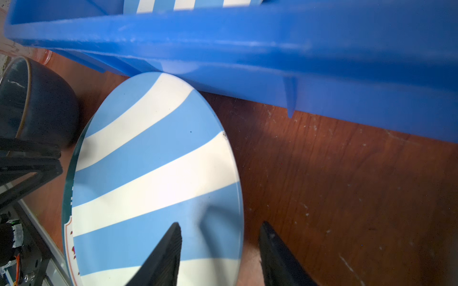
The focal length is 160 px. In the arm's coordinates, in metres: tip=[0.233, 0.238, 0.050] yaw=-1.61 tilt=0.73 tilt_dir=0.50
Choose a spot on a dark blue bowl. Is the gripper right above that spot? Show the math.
Dark blue bowl: at (42, 104)
Spot straight below the gripper: (221, 228)
Error right in the picture ≈ -0.232 m
Error up in the picture ≈ 0.106 m
Picture right, in the arm's axes = (cos(yaw), sin(yaw)) = (cos(-1.61), sin(-1.61)) = (-0.039, -0.999)
Picture up, in the arm's axes = (-sin(yaw), cos(yaw)) = (0.999, -0.039)
Move = error right × picture right + error up × picture up = -0.232 × (-0.039, -0.999) + 0.106 × (0.999, -0.039) = (0.115, 0.228) m
New position = tip + move = (0.233, 0.238) + (0.115, 0.228) = (0.348, 0.466) m
Distance to move = √(0.115² + 0.228²) = 0.255 m
Lined up (within 0.02 m)? 0.255 ≥ 0.02, so no
